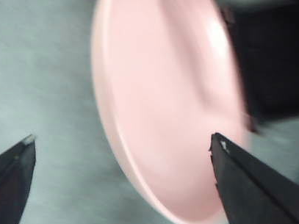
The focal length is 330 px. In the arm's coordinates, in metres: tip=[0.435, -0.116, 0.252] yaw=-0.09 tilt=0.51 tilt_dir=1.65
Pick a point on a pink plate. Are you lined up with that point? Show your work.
Pink plate: pixel (163, 87)
Going straight down, the gripper lands at: (141, 131)
Offset right in the picture ≈ 0.017 m
Offset up in the picture ≈ 0.034 m
Picture right, in the arm's axes = (cos(yaw), sin(yaw)) = (cos(-0.09), sin(-0.09)) = (0.996, -0.090)
Picture up, in the arm's axes = (-sin(yaw), cos(yaw)) = (0.090, 0.996)
Move = offset right × picture right + offset up × picture up = 0.017 × (0.996, -0.090) + 0.034 × (0.090, 0.996) = (0.020, 0.032) m
New position = tip + move = (0.435, -0.116) + (0.020, 0.032) = (0.455, -0.084) m
Distance to move = √(0.020² + 0.032²) = 0.038 m
Lined up (within 0.02 m)? 0.038 ≥ 0.02, so no
